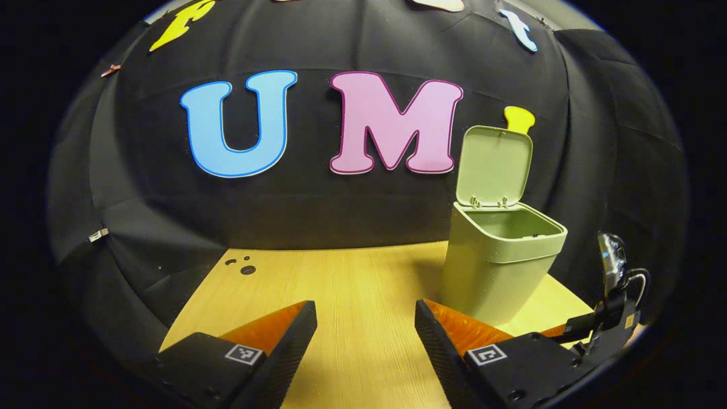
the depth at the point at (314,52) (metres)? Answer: approximately 0.392 m
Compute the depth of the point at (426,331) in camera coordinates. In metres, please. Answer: approximately 0.112 m
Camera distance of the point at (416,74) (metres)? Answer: approximately 0.456 m
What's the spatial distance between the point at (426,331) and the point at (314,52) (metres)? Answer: approximately 0.607 m
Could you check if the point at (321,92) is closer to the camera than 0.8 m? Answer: yes
